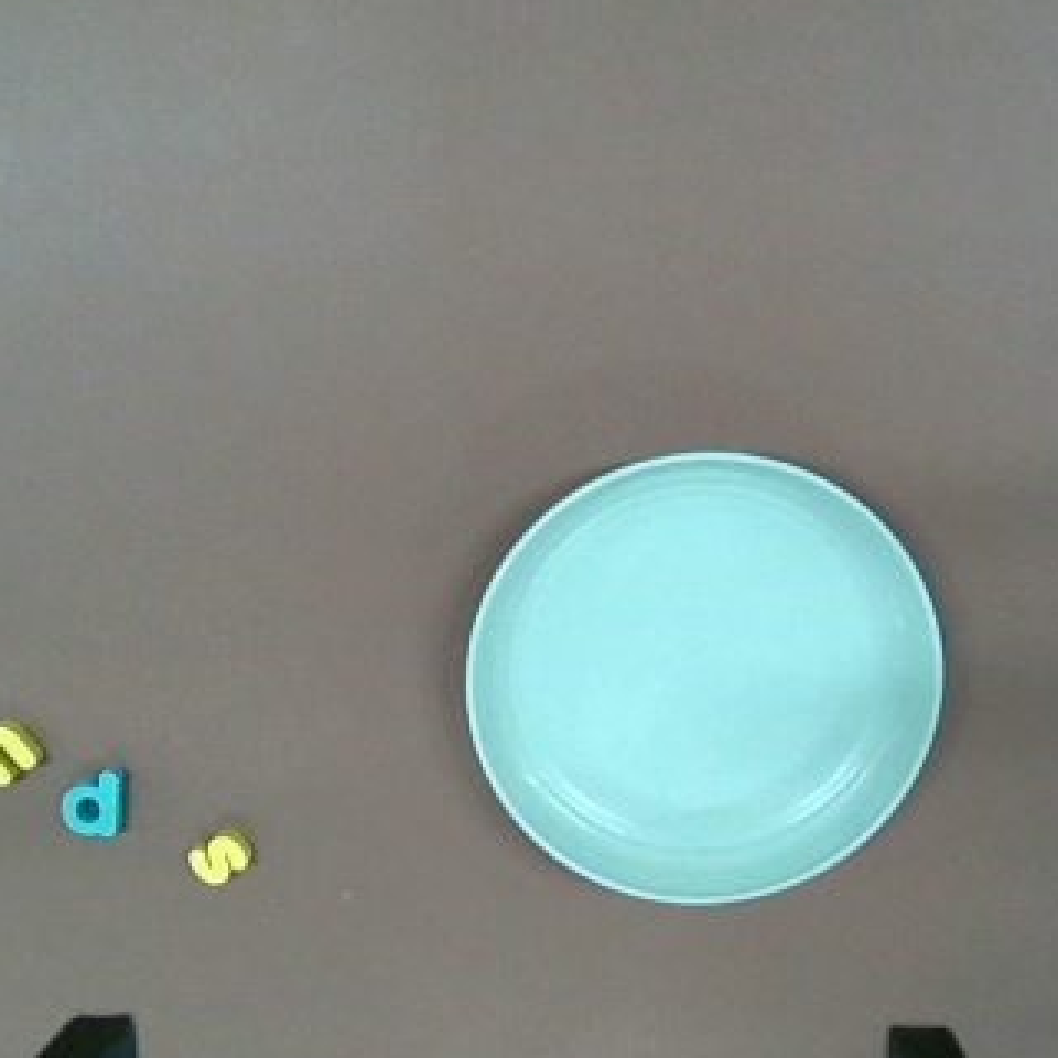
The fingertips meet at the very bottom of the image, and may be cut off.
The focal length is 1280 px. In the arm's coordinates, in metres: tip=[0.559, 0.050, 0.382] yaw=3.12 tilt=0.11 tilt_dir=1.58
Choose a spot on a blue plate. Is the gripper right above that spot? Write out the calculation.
Blue plate: pixel (709, 672)
Going straight down, the gripper lands at: (570, 526)
Offset right in the image ≈ 0.058 m
Offset up in the image ≈ -0.067 m
Image right, in the arm's axes = (cos(yaw), sin(yaw)) = (cos(3.12), sin(3.12)) = (-1.000, 0.022)
Image up, in the arm's axes = (-sin(yaw), cos(yaw)) = (-0.022, -1.000)
Move = offset right × image right + offset up × image up = 0.058 × (-1.000, 0.022) + (-0.067) × (-0.022, -1.000) = (-0.057, 0.068) m
Goal = tip + move = (0.559, 0.050) + (-0.057, 0.068) = (0.502, 0.118) m
Distance to move = √((-0.057)² + 0.068²) = 0.089 m
Lined up (within 0.02 m)? 0.089 ≥ 0.02, so no
